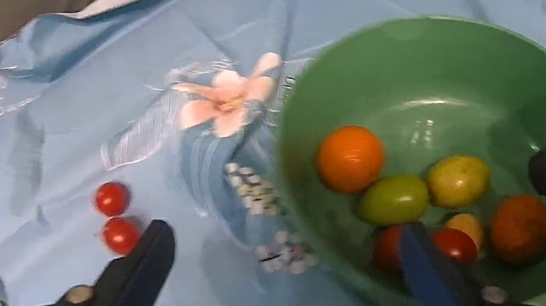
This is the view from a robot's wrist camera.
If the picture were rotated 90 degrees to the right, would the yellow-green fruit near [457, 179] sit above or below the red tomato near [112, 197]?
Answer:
below
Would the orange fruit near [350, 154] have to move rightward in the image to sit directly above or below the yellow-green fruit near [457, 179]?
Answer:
yes
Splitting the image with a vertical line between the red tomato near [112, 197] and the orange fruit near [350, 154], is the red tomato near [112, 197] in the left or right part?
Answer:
left
